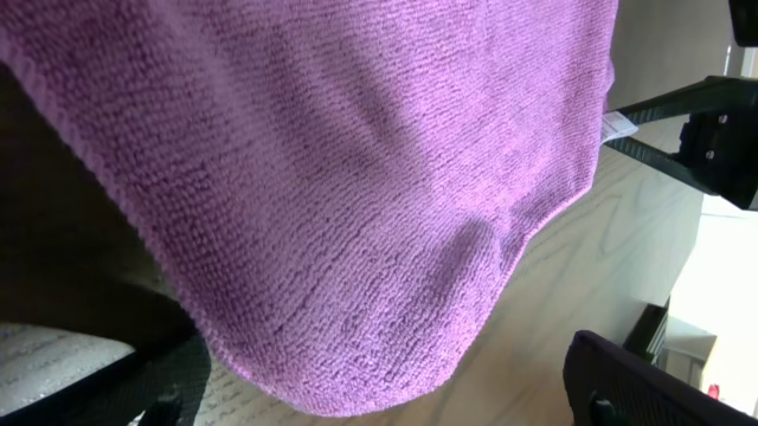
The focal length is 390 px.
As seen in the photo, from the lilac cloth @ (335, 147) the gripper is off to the right.
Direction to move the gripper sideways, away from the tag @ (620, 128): left.
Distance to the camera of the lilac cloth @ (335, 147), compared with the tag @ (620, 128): closer.
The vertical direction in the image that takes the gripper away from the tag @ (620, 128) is down.
